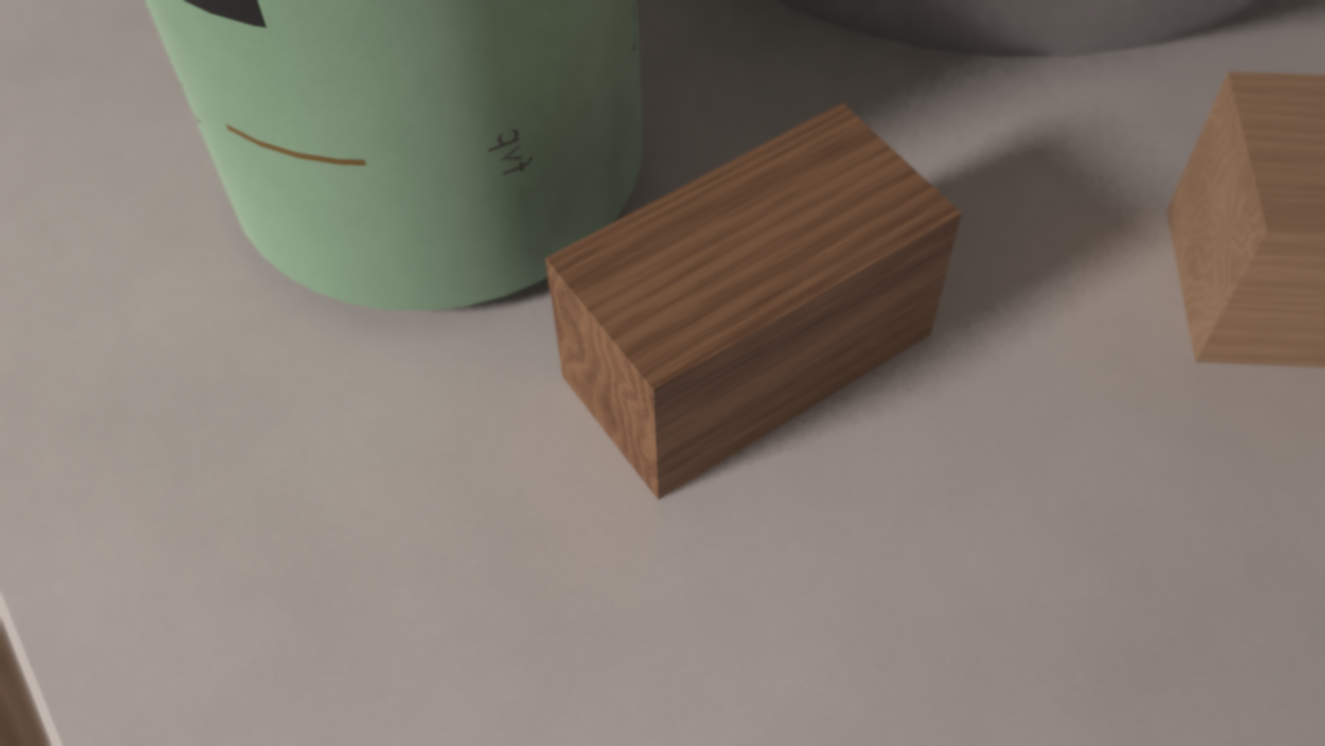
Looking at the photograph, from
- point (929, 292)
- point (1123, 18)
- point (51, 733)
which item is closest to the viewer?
point (51, 733)

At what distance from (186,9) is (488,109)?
0.162 feet

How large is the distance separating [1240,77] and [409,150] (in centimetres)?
15.2

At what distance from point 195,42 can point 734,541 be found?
0.405 feet

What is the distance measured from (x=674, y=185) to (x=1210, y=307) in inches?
4.34

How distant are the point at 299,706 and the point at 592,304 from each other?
0.272ft

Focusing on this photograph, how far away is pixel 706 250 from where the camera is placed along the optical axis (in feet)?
0.747

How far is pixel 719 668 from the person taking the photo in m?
0.223

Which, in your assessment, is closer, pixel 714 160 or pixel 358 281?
pixel 358 281

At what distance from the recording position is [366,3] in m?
0.197

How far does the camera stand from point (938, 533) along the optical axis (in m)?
0.237

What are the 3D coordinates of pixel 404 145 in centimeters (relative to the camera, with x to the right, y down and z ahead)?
(-4.3, -3.8, 22.2)

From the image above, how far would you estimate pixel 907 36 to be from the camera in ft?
0.995

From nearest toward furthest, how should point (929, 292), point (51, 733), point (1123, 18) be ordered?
point (51, 733) < point (929, 292) < point (1123, 18)

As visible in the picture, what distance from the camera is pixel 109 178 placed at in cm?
28.9

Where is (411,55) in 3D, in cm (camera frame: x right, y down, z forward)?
(-3.9, -4.9, 20.7)

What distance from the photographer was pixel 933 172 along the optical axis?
286mm

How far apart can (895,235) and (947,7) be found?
78 millimetres

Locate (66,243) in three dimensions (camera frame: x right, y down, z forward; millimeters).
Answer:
(-125, -27, 278)

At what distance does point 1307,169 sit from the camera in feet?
0.761

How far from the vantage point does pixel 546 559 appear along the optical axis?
0.771 ft

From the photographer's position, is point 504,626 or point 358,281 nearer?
point 504,626

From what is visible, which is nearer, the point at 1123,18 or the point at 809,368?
the point at 809,368
